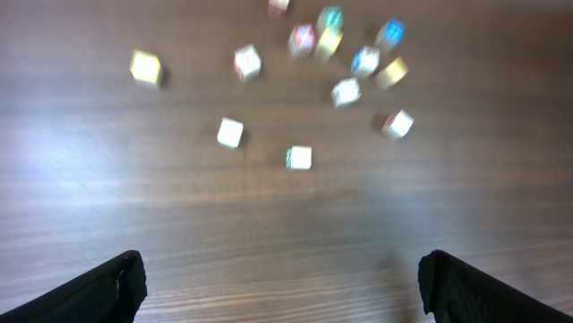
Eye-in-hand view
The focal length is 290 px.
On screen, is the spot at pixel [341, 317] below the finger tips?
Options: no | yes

yes

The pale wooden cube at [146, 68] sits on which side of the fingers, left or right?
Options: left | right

left

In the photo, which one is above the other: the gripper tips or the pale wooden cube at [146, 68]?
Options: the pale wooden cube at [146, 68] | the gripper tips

the pale wooden cube at [146, 68]

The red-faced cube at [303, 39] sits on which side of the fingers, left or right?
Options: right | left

right

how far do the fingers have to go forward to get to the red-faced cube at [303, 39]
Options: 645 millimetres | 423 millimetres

423 millimetres

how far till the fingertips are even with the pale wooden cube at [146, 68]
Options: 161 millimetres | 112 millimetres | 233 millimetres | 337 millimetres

337 millimetres

